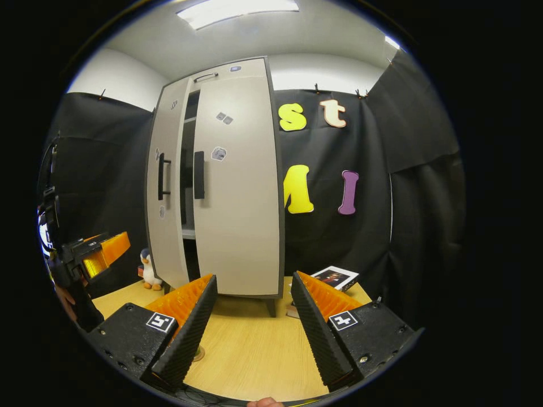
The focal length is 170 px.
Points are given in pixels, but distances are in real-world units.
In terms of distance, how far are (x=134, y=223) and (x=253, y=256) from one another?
3.273ft

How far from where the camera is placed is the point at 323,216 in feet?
3.408

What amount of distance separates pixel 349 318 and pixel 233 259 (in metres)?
0.444

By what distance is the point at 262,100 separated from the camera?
46.0 cm

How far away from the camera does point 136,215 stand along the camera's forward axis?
91.7 centimetres

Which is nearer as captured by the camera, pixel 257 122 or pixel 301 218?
pixel 257 122

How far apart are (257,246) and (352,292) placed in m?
0.565

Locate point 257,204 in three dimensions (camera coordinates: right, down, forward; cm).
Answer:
(-3.7, 0.2, 46.2)

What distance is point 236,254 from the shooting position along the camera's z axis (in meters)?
0.463

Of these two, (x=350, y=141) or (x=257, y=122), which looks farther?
(x=350, y=141)

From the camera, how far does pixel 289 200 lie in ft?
3.383

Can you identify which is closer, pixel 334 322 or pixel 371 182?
pixel 334 322

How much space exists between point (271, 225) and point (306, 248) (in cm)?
66.8

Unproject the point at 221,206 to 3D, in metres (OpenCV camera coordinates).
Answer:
(-0.138, 0.009, 0.465)

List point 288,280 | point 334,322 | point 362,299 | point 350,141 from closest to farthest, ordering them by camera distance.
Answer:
1. point 334,322
2. point 362,299
3. point 288,280
4. point 350,141

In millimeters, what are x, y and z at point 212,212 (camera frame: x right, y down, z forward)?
(-164, 27, 465)

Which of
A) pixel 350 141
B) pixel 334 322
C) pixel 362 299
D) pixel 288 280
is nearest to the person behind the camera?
pixel 334 322

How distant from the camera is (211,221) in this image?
465 mm

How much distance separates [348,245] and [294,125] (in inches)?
38.45

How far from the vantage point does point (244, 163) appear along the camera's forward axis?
46.4 centimetres

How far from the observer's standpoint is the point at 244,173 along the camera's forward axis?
18.26 inches

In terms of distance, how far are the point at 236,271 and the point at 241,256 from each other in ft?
0.198

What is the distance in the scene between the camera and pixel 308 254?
103.9 cm
